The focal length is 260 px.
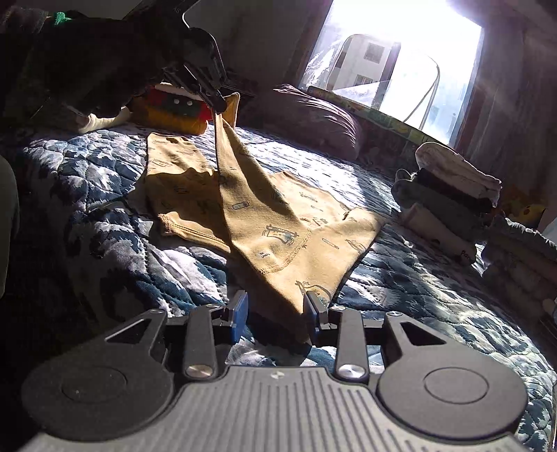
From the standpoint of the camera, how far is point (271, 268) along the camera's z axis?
204mm

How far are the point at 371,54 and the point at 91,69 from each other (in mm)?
2077

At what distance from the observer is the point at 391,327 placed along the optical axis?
0.08 m

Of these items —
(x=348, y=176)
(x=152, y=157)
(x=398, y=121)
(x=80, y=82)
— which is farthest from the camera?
(x=398, y=121)

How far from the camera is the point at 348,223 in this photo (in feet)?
1.20

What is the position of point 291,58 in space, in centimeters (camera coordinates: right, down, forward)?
(13.2, -146.5, 179.0)

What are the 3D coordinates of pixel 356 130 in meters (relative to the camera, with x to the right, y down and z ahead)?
(0.506, -0.653, 1.473)

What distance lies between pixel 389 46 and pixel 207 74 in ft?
6.63

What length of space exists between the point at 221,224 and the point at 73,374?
223 millimetres

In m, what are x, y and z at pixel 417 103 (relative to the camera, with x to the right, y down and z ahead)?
(1.013, -0.935, 1.471)

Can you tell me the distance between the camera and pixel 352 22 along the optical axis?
59.30 inches

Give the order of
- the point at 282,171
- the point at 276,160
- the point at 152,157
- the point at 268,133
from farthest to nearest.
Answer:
the point at 268,133 > the point at 276,160 > the point at 282,171 > the point at 152,157

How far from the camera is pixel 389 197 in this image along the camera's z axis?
32.13 inches

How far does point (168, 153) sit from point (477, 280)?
619mm

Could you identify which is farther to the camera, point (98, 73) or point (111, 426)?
point (98, 73)

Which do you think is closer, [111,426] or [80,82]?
[111,426]

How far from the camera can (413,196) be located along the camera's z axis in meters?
0.53

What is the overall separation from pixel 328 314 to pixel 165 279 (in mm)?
130

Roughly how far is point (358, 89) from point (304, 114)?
28.15 inches

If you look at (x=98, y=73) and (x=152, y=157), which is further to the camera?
(x=152, y=157)

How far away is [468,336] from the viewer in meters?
0.21

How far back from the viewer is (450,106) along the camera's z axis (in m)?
1.43

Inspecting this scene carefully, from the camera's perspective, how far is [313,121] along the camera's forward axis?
1.31 metres
